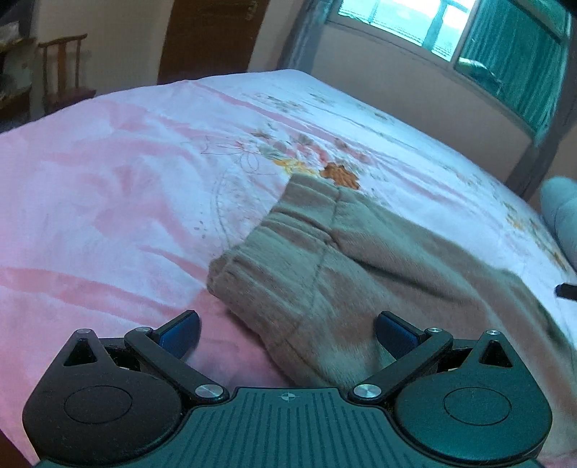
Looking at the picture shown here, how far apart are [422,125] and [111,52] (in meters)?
2.108

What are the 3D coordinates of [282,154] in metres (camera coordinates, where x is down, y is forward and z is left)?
(-0.118, 0.326, 0.008)

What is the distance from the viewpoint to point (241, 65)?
4.753ft

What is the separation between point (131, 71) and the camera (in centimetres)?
143.8

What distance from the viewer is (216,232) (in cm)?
18.9

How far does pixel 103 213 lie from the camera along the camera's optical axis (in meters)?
0.160

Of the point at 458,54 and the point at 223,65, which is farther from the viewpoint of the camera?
the point at 223,65

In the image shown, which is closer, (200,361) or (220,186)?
(200,361)

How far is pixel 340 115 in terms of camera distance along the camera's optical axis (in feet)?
2.037

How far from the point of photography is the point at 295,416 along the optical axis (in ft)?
0.174

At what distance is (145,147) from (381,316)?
0.860 feet

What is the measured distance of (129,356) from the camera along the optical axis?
7.9cm

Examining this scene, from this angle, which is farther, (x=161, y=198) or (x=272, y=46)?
(x=272, y=46)

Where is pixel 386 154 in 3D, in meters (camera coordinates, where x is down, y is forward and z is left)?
(-0.176, 0.463, -0.182)

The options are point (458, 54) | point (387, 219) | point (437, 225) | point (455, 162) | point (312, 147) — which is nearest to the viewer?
point (387, 219)

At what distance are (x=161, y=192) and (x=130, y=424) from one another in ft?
0.618

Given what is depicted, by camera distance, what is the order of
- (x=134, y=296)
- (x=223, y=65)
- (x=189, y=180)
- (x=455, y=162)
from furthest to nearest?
(x=223, y=65) > (x=455, y=162) > (x=189, y=180) > (x=134, y=296)

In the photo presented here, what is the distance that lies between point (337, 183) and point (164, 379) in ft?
0.979

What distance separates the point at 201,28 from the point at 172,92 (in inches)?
64.01

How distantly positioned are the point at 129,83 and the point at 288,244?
2.193m

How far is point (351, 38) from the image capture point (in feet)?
3.913

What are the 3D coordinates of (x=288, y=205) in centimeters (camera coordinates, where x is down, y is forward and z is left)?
(-2.9, 17.9, 0.0)

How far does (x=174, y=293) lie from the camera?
0.455 feet
